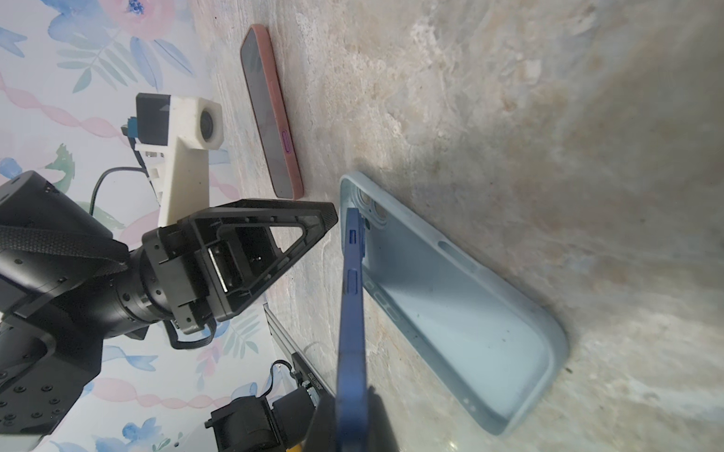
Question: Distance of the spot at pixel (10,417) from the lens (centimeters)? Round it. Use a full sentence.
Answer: The camera sees the spot at pixel (10,417) at a depth of 20 cm.

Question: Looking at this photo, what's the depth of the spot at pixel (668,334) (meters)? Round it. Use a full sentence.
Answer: Seen from the camera, the spot at pixel (668,334) lies at a depth of 0.09 m.

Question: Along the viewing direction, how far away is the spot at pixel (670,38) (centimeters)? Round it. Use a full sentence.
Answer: Measured from the camera, the spot at pixel (670,38) is 8 cm away.

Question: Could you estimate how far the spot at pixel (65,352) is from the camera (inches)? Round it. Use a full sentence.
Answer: The spot at pixel (65,352) sits 8 in from the camera.

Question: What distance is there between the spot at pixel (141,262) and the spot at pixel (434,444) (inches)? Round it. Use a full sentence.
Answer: The real-world distance between the spot at pixel (141,262) and the spot at pixel (434,444) is approximately 9 in.

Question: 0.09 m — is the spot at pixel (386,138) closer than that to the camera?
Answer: no

